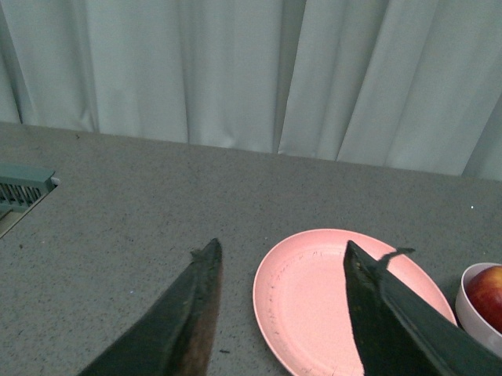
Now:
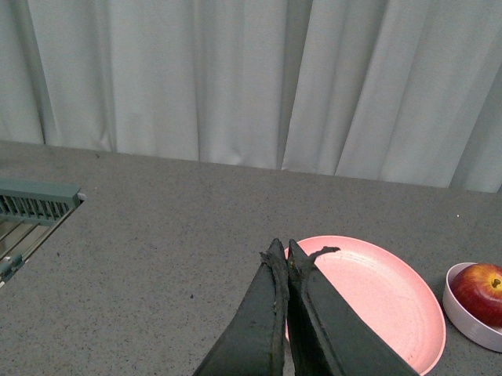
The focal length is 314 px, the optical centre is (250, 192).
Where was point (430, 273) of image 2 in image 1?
[440, 273]
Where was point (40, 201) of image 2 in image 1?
[11, 186]
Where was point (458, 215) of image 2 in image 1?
[472, 207]
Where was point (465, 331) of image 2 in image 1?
[482, 344]
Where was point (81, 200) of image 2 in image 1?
[55, 185]
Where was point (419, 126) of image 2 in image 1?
[432, 106]
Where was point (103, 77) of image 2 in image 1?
[81, 48]
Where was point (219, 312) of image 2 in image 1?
hidden
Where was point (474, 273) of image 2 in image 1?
[495, 278]
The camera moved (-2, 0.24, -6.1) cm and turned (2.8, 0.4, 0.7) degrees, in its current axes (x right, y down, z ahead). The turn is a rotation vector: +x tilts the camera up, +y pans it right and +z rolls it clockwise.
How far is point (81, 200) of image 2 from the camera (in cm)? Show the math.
Same point in image 1: (55, 185)
Lens distortion: small
Without the rotation = (55, 185) rotated by (-2.8, -0.4, -0.7) degrees = (52, 203)
Disparity in x = 52 - 81 = -29 px
Pixels from centre = 52 - 250 = -198 px
Depth = (focal length * move right - pixels from centre * move ahead) / disparity = (314 * (-2) - (-198) * (-6.1)) / (-29) = (-628 - 1207.8) / (-29) = -1835.8 / (-29) = 63.3 cm
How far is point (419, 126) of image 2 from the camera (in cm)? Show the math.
Same point in image 1: (432, 106)
Lens distortion: small
Without the rotation = (432, 106) rotated by (-2.8, -0.4, -0.7) degrees = (426, 120)
Disparity in x = 426 - 419 = 7 px, too small to triangulate
Depth by eye ≈ 65.4 cm
